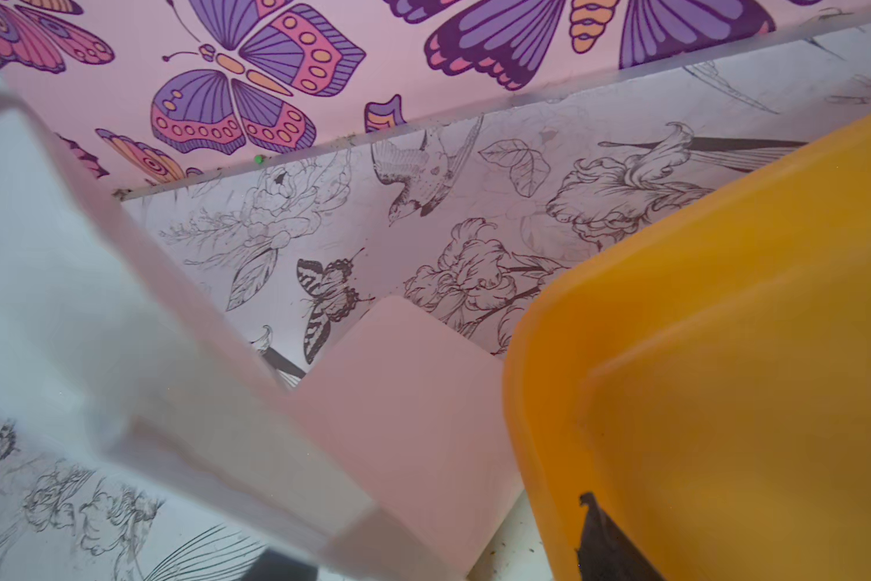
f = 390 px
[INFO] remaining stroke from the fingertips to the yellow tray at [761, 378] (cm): 8.6
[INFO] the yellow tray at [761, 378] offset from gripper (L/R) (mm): 143 to the right
